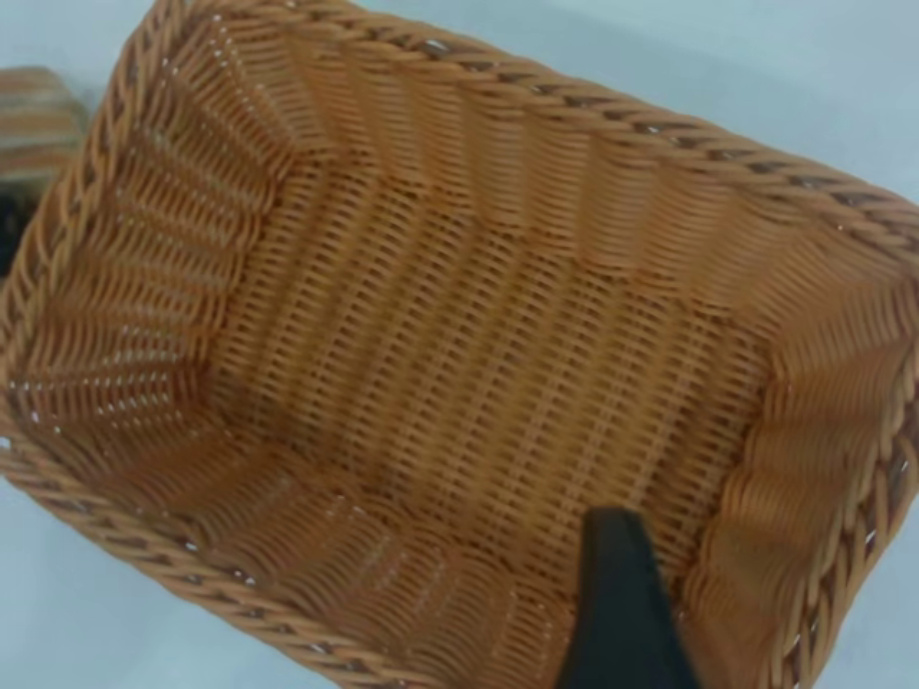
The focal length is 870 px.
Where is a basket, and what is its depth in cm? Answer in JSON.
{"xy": [375, 294], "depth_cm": 36.9}
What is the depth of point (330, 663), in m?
0.278
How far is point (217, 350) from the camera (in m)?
0.380
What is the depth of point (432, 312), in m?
0.365
